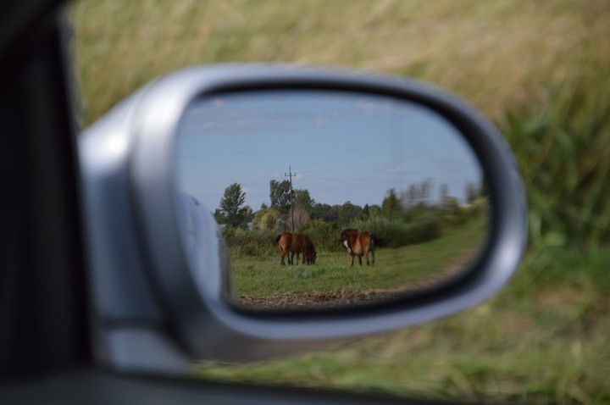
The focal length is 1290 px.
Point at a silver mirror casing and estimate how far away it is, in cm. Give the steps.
Position in the image: (188, 288)
Opposite edges: (90, 244), (524, 196)
Size in pixels = sqrt((524 - 90)^2 + (244 - 196)^2) = 437 px
Real size: about 24.0 cm
Distance = focal length * real size / size in pixels = 1290 * 24.0 / 437 = 70.8 cm
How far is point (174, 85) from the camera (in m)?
0.753
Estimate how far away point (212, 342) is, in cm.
70.6
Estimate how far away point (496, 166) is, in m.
0.894
